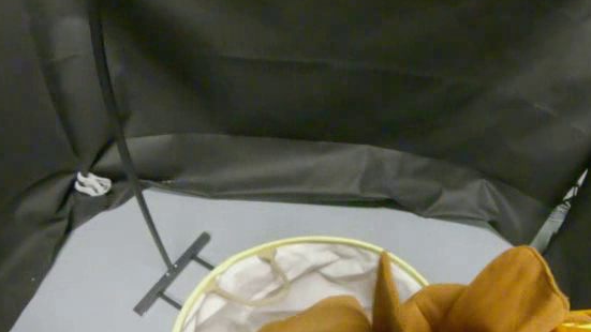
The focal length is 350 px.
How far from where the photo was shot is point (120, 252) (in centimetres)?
89.0

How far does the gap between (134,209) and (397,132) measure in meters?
0.82

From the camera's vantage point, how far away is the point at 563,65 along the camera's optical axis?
2.093 ft

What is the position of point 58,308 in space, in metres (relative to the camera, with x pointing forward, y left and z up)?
(0.728, 0.695, -0.415)

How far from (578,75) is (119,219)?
138.5 cm

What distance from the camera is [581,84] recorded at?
2.127ft

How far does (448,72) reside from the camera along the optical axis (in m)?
0.71

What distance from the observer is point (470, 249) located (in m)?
0.93

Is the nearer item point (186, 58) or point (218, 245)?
point (186, 58)

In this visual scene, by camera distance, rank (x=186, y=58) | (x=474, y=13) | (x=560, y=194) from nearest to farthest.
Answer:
(x=474, y=13) < (x=186, y=58) < (x=560, y=194)

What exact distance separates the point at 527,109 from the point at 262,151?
2.354ft

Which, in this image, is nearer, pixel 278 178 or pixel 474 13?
pixel 474 13

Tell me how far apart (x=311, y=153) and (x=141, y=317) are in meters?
0.67

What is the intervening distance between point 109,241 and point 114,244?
0.02 meters

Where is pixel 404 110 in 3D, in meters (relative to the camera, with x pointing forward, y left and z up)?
(0.803, -0.259, 0.157)

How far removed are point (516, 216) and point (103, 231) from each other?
1297 mm

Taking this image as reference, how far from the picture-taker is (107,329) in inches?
28.00

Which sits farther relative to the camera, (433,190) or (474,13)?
(433,190)

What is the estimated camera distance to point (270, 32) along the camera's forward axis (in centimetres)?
67.6

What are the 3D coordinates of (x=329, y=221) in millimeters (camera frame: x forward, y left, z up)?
(996, -99, -182)

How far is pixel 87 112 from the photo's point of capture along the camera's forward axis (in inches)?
31.00

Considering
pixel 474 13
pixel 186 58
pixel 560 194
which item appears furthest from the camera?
pixel 560 194

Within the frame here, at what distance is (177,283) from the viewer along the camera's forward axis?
32.75 inches
